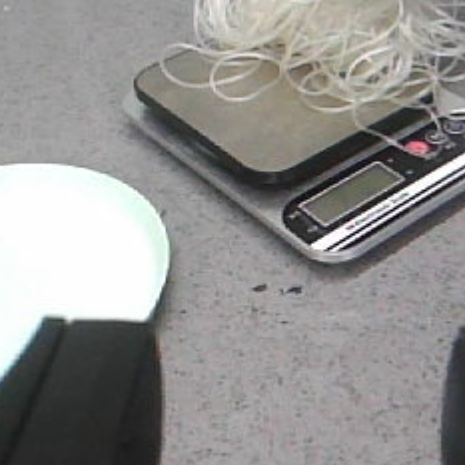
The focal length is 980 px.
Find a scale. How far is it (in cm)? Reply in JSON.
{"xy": [318, 174], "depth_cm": 50.5}
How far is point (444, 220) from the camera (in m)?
0.502
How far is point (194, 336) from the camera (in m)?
0.447
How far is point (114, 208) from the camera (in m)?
0.505
